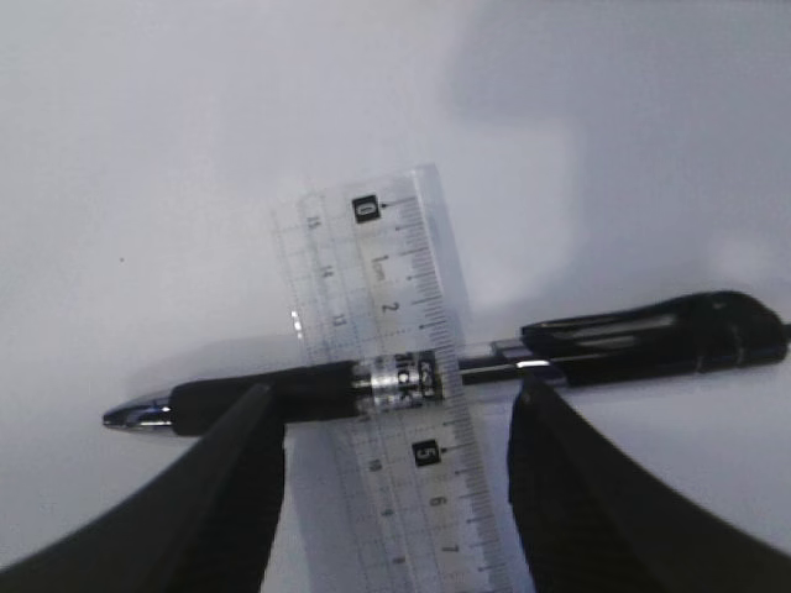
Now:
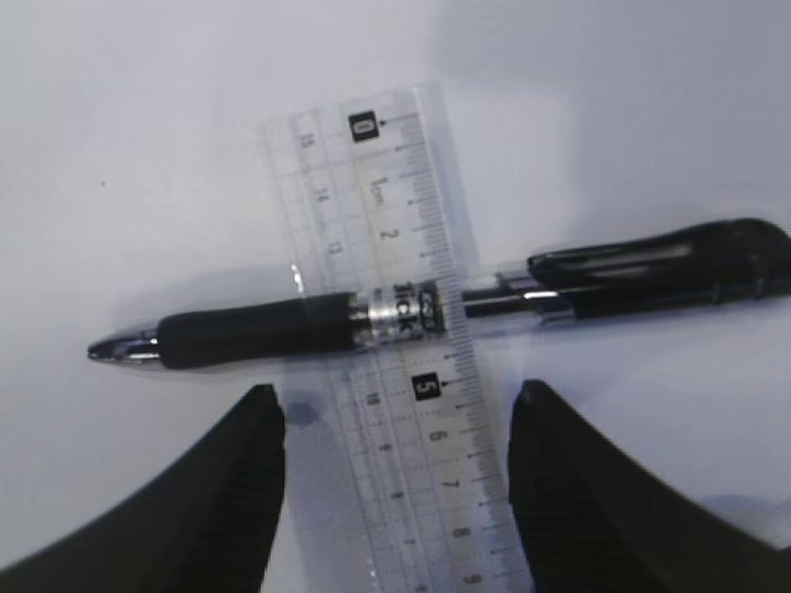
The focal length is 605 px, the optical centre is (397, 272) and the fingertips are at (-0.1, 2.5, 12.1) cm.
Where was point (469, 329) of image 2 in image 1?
[466, 396]
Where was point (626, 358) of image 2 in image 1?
[617, 423]
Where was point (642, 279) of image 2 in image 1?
[629, 348]
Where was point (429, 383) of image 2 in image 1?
[429, 450]
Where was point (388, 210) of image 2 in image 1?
[389, 285]
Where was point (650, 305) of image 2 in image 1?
[638, 373]
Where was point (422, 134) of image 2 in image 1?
[420, 215]
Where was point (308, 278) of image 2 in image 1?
[313, 348]
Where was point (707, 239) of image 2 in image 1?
[689, 310]
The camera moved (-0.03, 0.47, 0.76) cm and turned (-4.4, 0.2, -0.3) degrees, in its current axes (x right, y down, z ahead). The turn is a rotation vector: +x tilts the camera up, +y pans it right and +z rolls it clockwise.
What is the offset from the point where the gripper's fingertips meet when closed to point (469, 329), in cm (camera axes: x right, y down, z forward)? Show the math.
Same point in image 1: (466, 396)
Lens distortion: small
Without the rotation = (466, 396) rotated by (4.4, -0.2, 0.3) degrees = (462, 349)
Shift in y = 349 − 329 = 20 px
Pixels from centre = 349 − 272 = 77 px
Depth = (focal length × move down − pixels from centre × move ahead) ÷ shift = (605 × 0.47 − 77 × 0.76) ÷ 20 = (284.35 − 58.52) ÷ 20 = 225.83 ÷ 20 = 11.3 cm
Right of the camera = (x − centre x) × depth ÷ focal length = (469 − 397) × 11.3 ÷ 605 = 1.3 cm
Down from the camera = (y − centre y) × depth ÷ focal length = (329 − 272) × 11.3 ÷ 605 = 1.1 cm
From the fingertips = (right, down, depth) − fingertips = (1.3, 1.1, 11.3) − (-0.1, 2.5, 12.1) = (1.4, -1.4, -0.8) cm
Between the fingers? maybe
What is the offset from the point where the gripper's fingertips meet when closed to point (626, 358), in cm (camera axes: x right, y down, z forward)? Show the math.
Same point in image 1: (617, 423)
Lens distortion: small, but the shift is too small to rely on once the turn is undone
Depth ≈ 12.5 cm
Right of the camera = (x − centre x) × depth ÷ focal length = (626 − 397) × 12.5 ÷ 605 = 4.7 cm
Down from the camera = (y − centre y) × depth ÷ focal length = (358 − 272) × 12.5 ÷ 605 = 1.8 cm
From the fingertips = (right, down, depth) − fingertips = (4.7, 1.8, 12.5) − (-0.1, 2.5, 12.1) = (4.8, -0.7, 0.4) cm
Between the fingers? maybe
